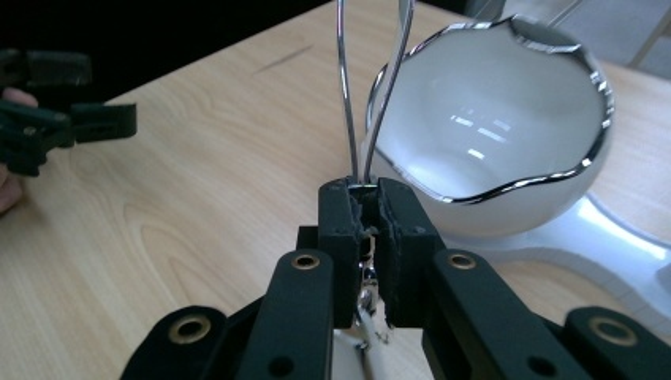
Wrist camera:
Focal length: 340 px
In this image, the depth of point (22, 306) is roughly 20.9 centimeters.
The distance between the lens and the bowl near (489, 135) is 23.9 centimeters.
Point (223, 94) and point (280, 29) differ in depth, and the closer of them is point (223, 94).
